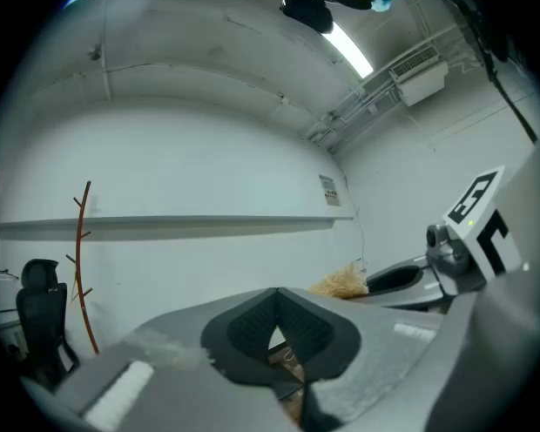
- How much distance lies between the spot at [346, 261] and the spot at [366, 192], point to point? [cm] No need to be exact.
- 127 cm
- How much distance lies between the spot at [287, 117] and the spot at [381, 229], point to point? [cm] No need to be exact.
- 235 cm
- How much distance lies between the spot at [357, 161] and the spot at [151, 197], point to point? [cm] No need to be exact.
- 303 cm
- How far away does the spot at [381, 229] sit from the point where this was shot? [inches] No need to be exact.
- 70 in
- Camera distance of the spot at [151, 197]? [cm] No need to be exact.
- 81 cm
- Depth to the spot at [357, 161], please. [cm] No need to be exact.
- 213 cm
